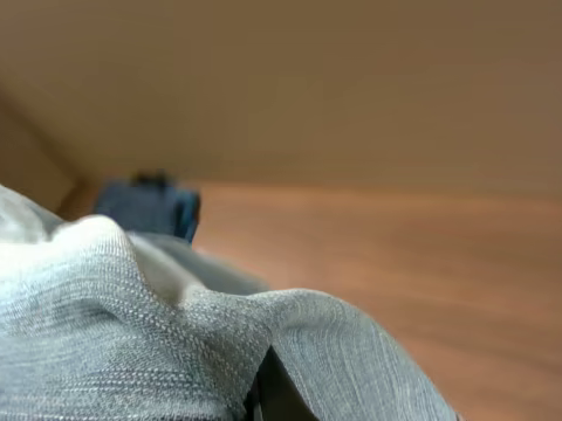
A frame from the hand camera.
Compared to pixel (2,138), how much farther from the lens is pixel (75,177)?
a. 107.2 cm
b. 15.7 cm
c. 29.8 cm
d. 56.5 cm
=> b.
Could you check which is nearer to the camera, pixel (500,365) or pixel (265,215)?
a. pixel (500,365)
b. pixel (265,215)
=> a.
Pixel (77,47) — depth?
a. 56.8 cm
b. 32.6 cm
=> a.
